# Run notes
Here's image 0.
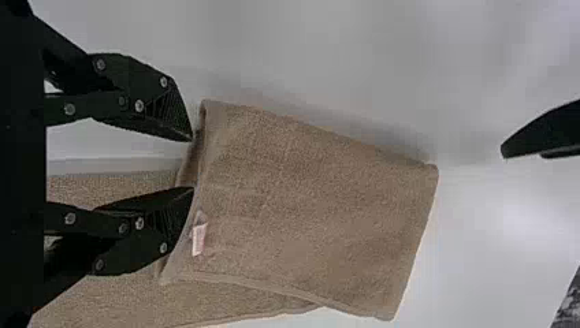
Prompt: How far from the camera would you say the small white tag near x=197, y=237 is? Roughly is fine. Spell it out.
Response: two hundred forty-three millimetres

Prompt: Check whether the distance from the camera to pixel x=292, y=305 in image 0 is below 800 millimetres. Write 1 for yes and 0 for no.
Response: 1

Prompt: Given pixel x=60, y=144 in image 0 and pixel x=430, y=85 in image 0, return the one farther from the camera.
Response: pixel x=430, y=85 in image 0

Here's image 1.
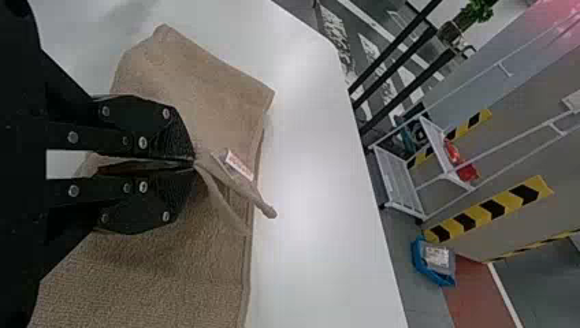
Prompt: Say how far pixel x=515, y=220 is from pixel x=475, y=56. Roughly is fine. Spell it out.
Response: one thousand two hundred eighty-two millimetres

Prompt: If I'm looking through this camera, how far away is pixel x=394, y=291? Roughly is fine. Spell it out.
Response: four hundred one millimetres

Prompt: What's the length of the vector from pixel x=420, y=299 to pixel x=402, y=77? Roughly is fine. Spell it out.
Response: three thousand three hundred thirteen millimetres

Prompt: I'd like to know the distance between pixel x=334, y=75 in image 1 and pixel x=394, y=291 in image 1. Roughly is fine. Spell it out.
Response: four hundred ninety-four millimetres

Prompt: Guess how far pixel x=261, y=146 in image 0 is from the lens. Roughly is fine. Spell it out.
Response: two hundred thirty-six millimetres

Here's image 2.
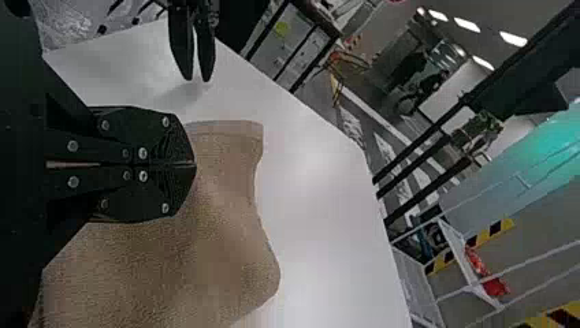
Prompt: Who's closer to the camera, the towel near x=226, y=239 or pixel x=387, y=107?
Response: the towel near x=226, y=239

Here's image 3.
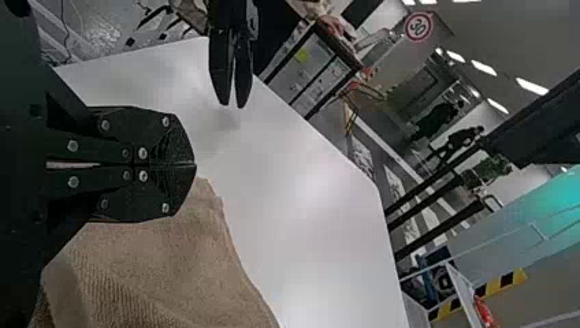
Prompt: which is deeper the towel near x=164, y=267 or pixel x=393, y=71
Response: pixel x=393, y=71

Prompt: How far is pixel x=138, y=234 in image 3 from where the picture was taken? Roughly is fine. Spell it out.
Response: two hundred forty-three millimetres

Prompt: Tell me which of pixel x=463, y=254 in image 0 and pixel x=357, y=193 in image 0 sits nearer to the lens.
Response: pixel x=357, y=193 in image 0

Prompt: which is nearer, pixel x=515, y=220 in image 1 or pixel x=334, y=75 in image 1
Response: pixel x=334, y=75 in image 1

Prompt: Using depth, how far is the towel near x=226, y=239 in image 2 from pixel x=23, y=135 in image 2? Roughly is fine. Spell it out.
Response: two hundred fifteen millimetres

